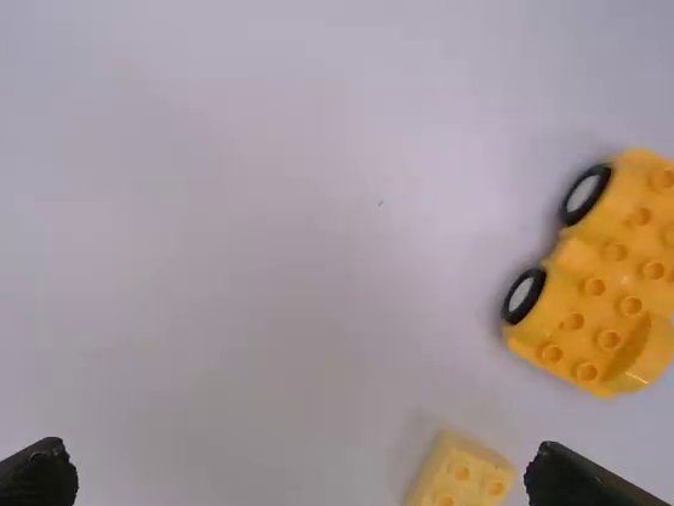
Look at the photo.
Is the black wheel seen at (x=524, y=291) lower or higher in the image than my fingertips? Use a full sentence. The black wheel seen at (x=524, y=291) is higher in the image.
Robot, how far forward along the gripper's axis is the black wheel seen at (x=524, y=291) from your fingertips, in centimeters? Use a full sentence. For the fingertips to be even with the black wheel seen at (x=524, y=291), the arm must advance 11.9 cm.
